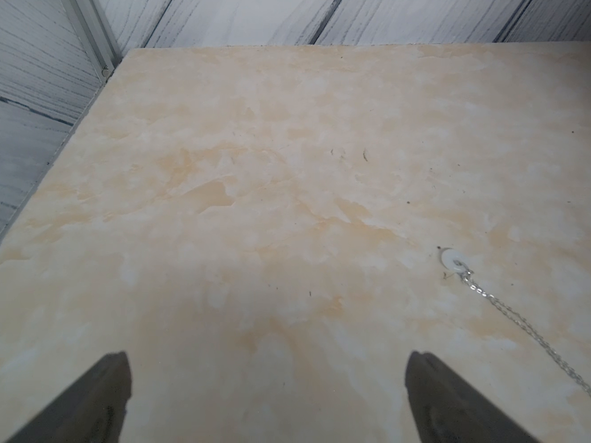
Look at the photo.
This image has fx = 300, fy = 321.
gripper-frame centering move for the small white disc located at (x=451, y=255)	right 0.128 m, down 0.037 m
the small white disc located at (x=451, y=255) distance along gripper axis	0.097 m
